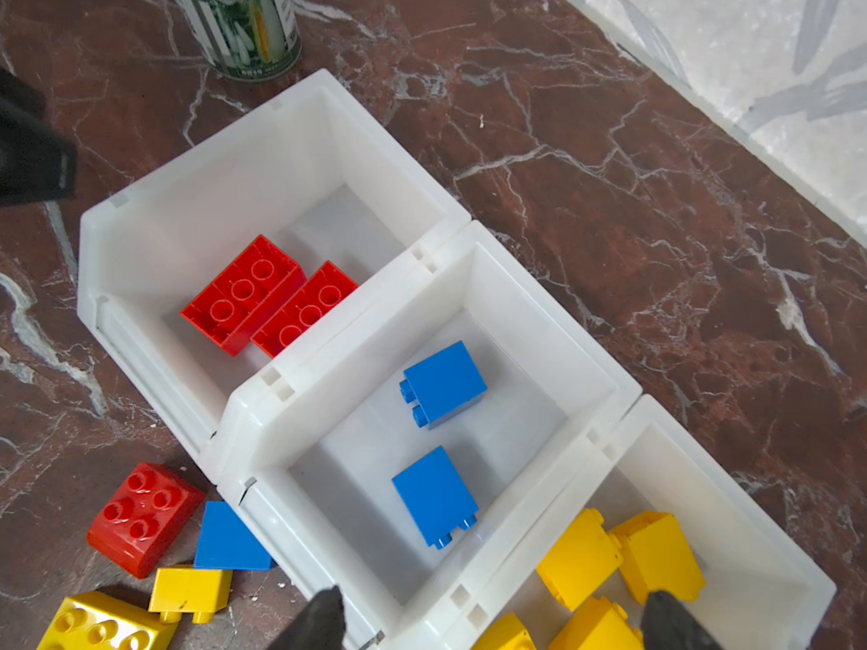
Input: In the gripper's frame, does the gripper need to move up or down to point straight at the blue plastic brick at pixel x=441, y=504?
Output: down
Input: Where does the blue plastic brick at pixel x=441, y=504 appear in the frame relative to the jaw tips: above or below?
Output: above
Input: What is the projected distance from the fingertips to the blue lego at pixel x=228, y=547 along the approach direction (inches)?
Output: 4.1
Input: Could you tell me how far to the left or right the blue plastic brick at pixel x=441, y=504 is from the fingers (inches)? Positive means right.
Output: -0.9
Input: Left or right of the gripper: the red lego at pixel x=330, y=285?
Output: left
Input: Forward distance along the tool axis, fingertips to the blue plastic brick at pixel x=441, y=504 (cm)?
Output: 11.3
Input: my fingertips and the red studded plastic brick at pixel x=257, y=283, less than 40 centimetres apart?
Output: yes
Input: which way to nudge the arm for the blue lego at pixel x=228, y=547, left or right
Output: left
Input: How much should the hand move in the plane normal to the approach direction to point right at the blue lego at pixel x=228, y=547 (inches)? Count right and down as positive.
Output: [-5.3, 3.8]
